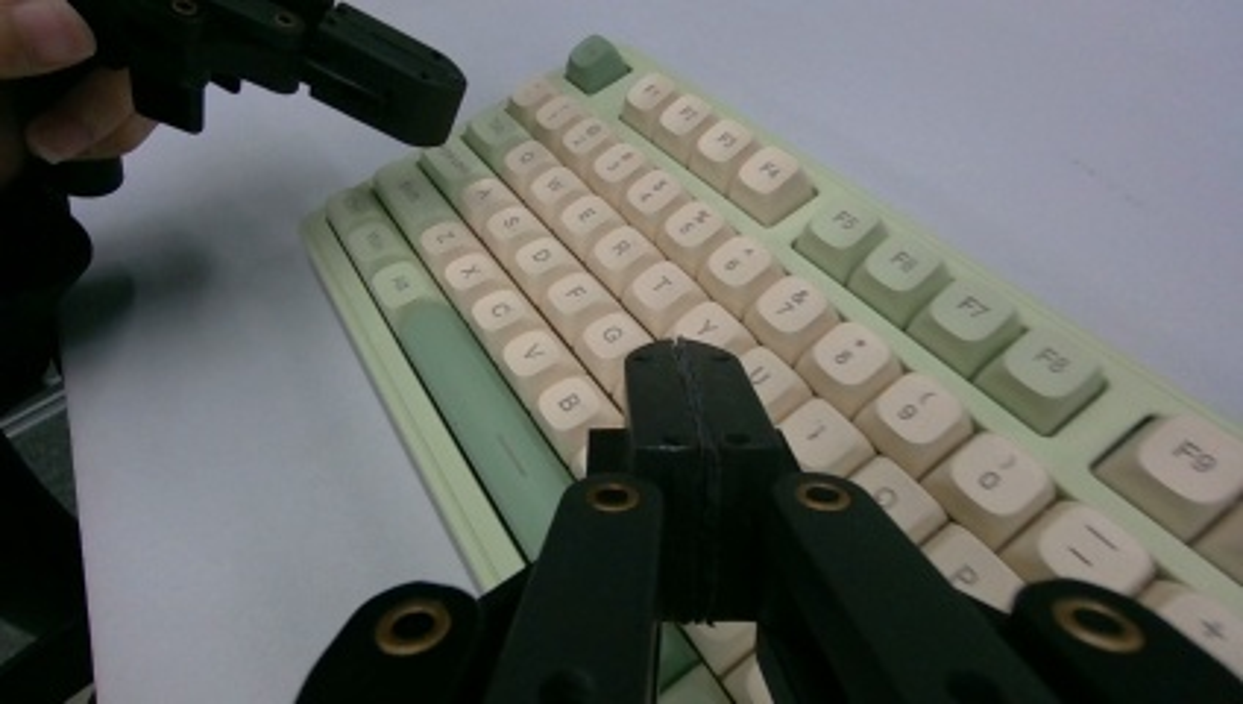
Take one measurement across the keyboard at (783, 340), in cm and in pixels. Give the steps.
Actual size ≈ 22.5 cm
Opposite edges: (322, 287), (1167, 385)
Apparent size = √((1167 - 322)² + (385 - 287)²) = 851 px
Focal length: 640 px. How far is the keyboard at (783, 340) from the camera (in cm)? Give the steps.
Depth = focal length · actual size / apparent size = 640 · 22.5 / 851 = 16.9 cm
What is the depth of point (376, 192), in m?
0.221
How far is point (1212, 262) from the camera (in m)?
0.183
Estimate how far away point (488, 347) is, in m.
0.171
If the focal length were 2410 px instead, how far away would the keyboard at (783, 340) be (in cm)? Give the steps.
Depth = focal length · actual size / apparent size = 2410 · 22.5 / 851 = 63.7 cm
